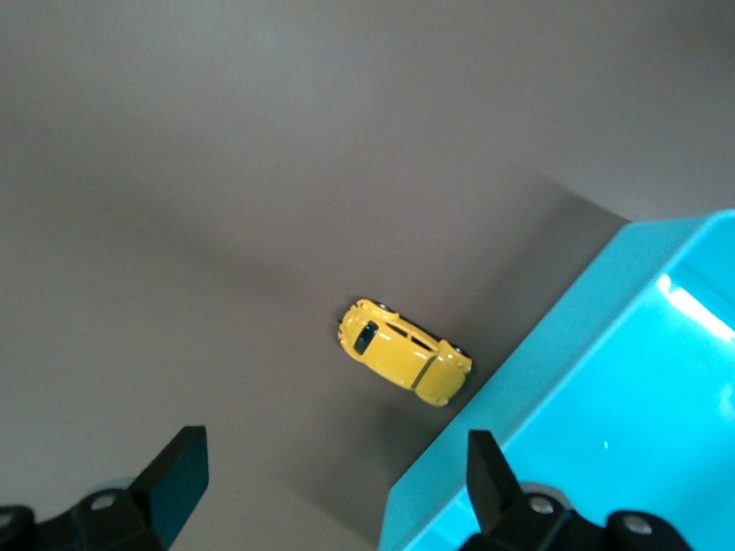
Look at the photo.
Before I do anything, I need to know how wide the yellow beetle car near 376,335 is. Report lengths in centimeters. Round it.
4 cm
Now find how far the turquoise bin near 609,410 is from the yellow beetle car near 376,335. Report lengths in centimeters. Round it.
20 cm
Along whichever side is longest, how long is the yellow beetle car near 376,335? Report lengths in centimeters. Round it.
10 cm
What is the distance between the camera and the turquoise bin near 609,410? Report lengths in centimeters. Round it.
35 cm
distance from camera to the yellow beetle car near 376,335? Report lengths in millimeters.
321 mm
